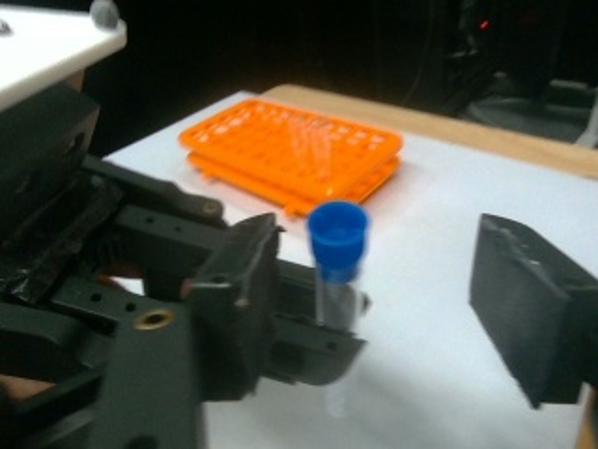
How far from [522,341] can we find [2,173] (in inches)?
5.06

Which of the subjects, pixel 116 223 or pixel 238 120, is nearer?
pixel 116 223

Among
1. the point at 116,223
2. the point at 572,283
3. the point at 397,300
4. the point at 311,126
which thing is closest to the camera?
the point at 572,283

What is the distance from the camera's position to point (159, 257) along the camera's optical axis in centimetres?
14.8

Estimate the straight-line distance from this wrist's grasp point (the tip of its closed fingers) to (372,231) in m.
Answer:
0.266

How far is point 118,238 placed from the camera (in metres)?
0.147

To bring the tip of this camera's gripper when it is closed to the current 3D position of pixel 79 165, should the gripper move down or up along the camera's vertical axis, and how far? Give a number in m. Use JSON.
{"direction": "up", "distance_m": 0.027}

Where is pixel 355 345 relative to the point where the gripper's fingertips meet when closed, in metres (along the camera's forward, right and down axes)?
(0.011, -0.002, 0.030)

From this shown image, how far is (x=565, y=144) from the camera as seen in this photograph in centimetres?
46.2

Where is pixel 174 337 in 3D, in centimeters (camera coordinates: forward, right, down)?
(6.4, -1.9, 1.7)

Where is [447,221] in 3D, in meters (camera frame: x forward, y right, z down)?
(0.365, 0.138, -0.003)

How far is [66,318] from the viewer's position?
0.364ft

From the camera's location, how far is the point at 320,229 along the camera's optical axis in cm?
10.4

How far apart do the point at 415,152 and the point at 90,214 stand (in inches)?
15.52

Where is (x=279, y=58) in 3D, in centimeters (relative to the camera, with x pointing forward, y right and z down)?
(166.1, -7.6, -67.3)

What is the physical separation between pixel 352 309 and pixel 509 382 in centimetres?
18.0

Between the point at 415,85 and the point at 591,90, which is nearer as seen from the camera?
the point at 415,85

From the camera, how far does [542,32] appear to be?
56.87 inches

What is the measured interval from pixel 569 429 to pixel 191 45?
135.5cm

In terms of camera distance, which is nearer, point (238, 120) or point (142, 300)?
point (142, 300)

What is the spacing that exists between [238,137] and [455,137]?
27.8cm

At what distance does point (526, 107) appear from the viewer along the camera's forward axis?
1.793m

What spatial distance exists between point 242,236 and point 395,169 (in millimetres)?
352

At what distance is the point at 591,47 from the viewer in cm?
169.1

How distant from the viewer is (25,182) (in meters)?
0.118

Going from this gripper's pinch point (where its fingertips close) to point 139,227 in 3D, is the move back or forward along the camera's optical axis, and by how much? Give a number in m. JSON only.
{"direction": "forward", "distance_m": 0.033}

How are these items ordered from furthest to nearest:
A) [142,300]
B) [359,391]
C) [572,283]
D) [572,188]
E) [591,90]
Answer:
[591,90], [572,188], [359,391], [142,300], [572,283]
